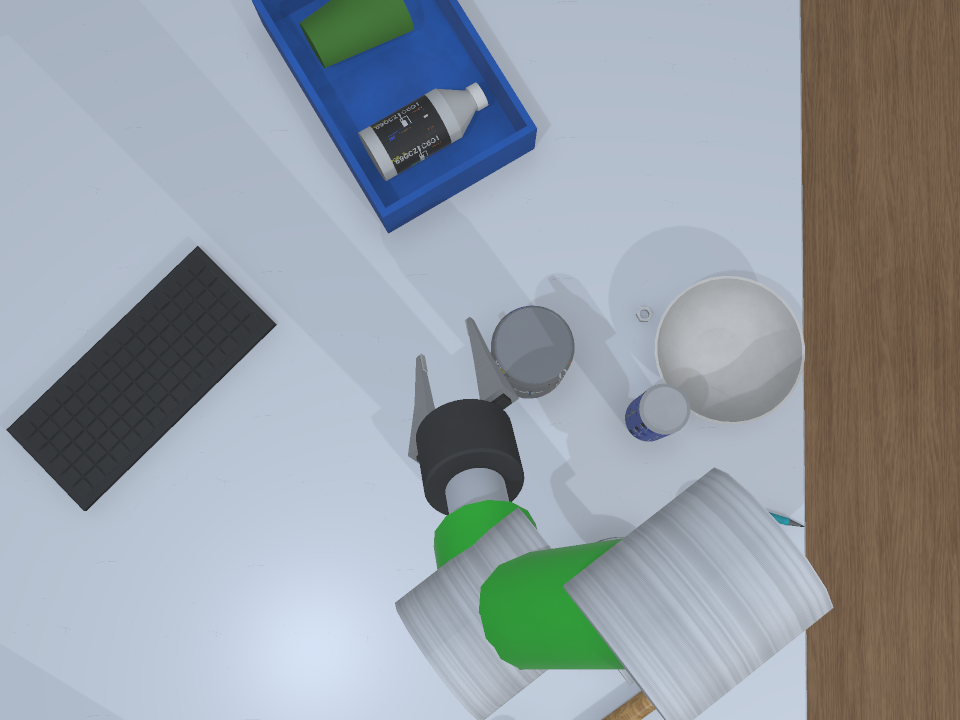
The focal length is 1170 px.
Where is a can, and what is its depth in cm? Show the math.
Location: (657, 413)
Opposite edges: (646, 391), (667, 434)
Span in the image = √((667 − 646)² + (434 − 391)²) = 48 px
Physical span ≈ 4.9 cm
Depth = focal length × physical span ÷ span in the image = 1170 × 4.9 ÷ 48 = 119.4 cm
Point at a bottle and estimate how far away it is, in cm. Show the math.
Location: (421, 128)
Opposite edges: (370, 157), (483, 93)
Span in the image = √((483 − 370)² + (157 − 93)²) = 130 px
Physical span ≈ 15.1 cm
Depth = focal length × physical span ÷ span in the image = 1170 × 15.1 ÷ 130 = 135.9 cm
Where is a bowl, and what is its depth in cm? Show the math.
Location: (730, 349)
Opposite edges: (680, 294), (782, 404)
Span in the image = √((782 − 680)² + (404 − 294)²) = 150 px
Physical span ≈ 16.5 cm
Depth = focal length × physical span ÷ span in the image = 1170 × 16.5 ÷ 150 = 128.7 cm
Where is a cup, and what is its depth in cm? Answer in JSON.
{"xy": [354, 27], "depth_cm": 133.0}
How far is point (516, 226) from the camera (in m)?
1.375
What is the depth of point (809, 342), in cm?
218.6
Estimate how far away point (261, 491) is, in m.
1.337
